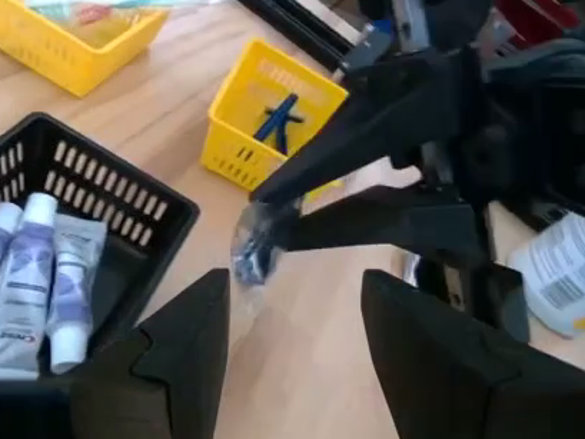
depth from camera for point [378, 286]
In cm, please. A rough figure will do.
The camera is 10 centimetres from point [378, 286].

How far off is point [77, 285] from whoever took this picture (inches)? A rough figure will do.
Roughly 9 inches.

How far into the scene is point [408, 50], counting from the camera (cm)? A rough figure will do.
That's 19 centimetres.

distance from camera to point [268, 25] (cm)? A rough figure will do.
About 60 centimetres.

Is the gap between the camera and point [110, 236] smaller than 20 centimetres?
no

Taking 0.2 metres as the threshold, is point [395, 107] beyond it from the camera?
no

